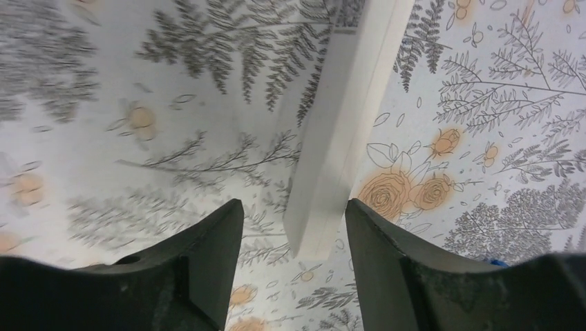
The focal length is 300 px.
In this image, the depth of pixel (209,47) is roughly 136 mm.
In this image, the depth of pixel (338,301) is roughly 236 mm.
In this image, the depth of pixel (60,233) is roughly 152 mm.
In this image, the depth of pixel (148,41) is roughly 128 mm.
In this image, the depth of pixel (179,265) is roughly 72 mm.
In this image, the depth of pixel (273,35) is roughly 141 mm.
